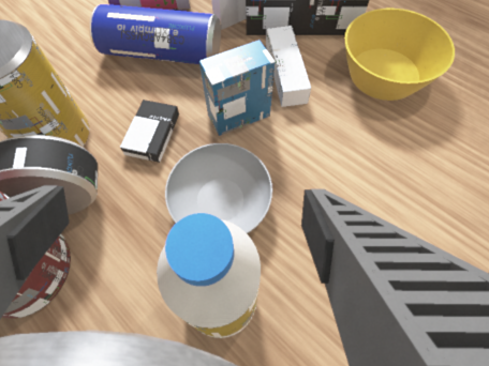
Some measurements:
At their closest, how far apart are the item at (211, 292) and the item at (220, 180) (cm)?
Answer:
approximately 0.9 cm
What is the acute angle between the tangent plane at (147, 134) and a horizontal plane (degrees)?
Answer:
approximately 0°
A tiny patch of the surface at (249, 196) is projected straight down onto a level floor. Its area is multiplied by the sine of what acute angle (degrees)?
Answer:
approximately 65°
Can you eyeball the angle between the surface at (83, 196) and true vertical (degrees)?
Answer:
approximately 0°
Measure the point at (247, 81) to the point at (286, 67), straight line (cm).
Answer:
approximately 7.8 cm
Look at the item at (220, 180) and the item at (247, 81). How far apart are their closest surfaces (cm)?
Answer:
approximately 2.4 cm
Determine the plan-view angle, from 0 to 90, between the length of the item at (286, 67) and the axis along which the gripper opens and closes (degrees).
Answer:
approximately 82°
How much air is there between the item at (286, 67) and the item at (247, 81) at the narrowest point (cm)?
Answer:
approximately 1.6 cm
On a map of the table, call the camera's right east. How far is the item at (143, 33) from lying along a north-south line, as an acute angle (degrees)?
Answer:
approximately 80°
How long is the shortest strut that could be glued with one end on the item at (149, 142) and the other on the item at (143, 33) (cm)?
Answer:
approximately 5.4 cm
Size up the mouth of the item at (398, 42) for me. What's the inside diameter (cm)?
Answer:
approximately 9.8 cm
